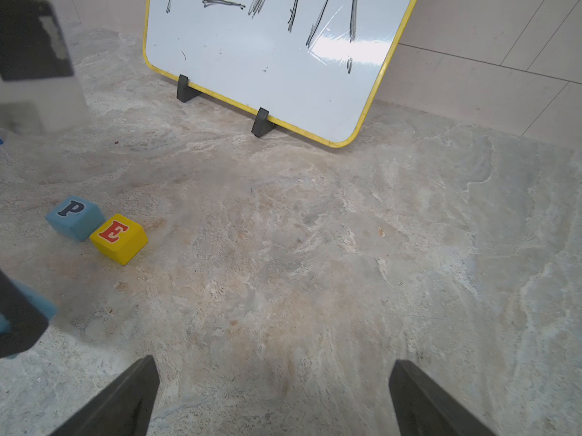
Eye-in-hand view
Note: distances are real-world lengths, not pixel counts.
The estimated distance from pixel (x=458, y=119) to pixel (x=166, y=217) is 52.5 centimeters.
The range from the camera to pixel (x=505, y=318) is 22.0 centimeters.
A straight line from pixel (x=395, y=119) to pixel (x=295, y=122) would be 19.6 centimeters long.
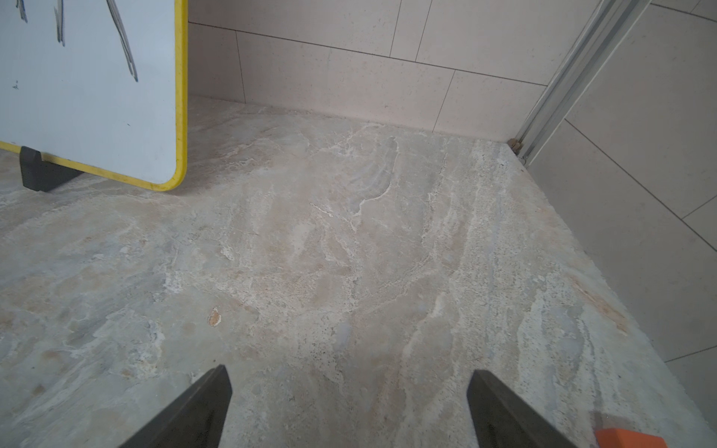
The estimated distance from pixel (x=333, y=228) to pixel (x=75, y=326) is 18.7 centimeters.
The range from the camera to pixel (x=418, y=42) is 34.3 centimeters.
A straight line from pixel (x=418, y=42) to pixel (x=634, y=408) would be 40.9 centimeters long.
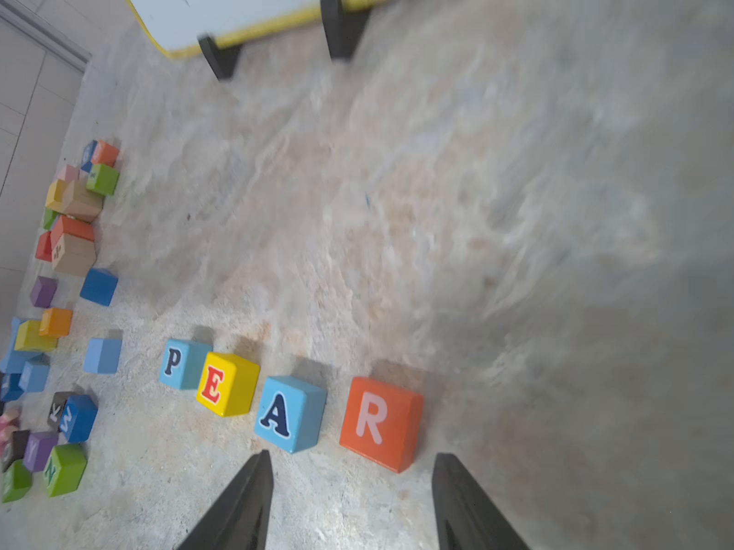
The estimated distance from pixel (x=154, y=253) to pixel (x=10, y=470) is 29.8 centimeters.
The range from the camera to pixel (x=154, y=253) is 28.6 centimeters.
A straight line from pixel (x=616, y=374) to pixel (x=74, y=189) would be 51.2 centimeters long.
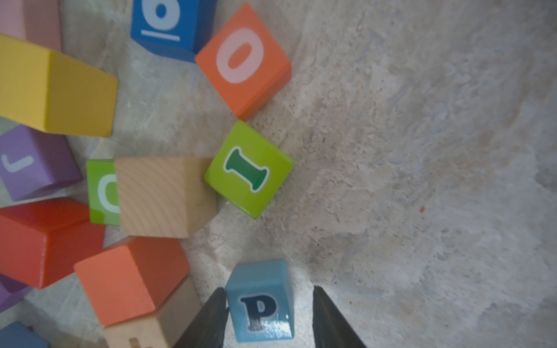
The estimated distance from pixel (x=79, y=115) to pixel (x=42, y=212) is 4.9 centimeters.
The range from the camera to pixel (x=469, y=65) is 7.9 centimeters.
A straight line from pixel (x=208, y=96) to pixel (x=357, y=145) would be 7.4 centimeters long.
